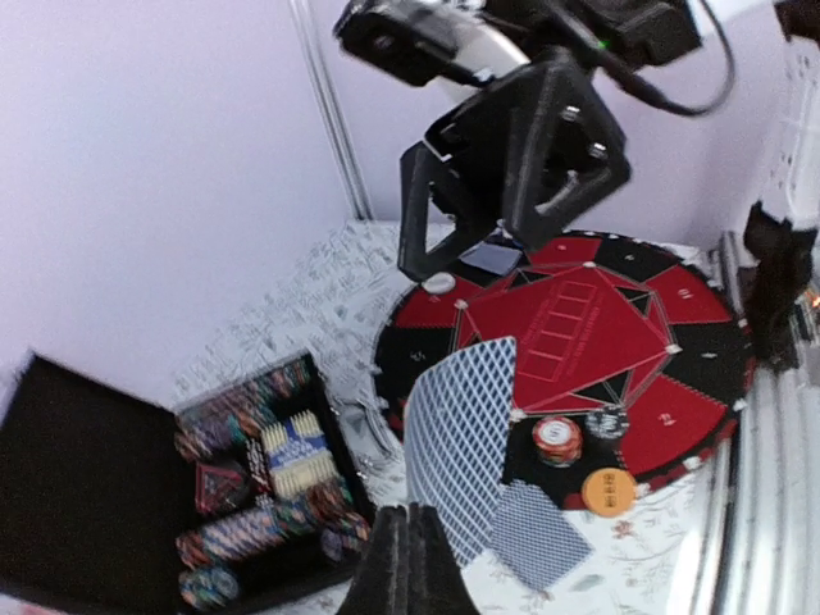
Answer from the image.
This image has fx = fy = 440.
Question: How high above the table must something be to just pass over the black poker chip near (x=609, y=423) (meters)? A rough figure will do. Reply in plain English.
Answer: Measured up from the table, the highest point of the black poker chip near (x=609, y=423) is at 0.03 m.

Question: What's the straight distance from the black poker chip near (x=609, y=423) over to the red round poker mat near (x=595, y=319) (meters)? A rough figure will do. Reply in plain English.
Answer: The vector from the black poker chip near (x=609, y=423) to the red round poker mat near (x=595, y=319) has a length of 0.18 m.

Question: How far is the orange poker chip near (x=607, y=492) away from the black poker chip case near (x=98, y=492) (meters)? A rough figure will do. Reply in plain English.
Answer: Measured point to point, the orange poker chip near (x=607, y=492) and the black poker chip case near (x=98, y=492) are 0.49 m apart.

